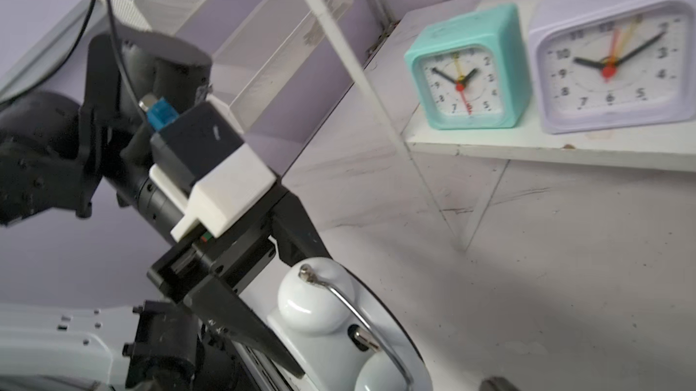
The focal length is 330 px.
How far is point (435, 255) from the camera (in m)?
0.38
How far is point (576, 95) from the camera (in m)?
0.17
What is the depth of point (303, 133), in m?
0.78
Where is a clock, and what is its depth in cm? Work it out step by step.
Position in the image: (343, 345)
Edge pixels: (312, 382), (396, 320)
Size in pixels = √((396 − 312)² + (382 − 320)²) = 104 px
Real size ≈ 4.6 cm
Depth = focal length × real size / size in pixels = 330 × 4.6 / 104 = 14.6 cm
